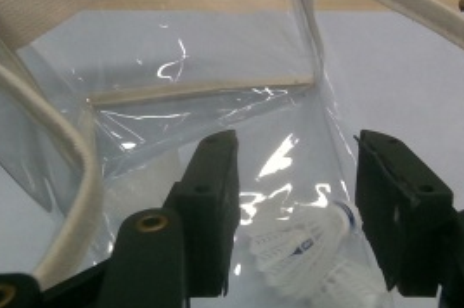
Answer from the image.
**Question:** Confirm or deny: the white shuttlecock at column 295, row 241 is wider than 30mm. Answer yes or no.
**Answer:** yes

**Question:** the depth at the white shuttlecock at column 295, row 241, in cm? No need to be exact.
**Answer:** The camera is 29cm from the white shuttlecock at column 295, row 241.

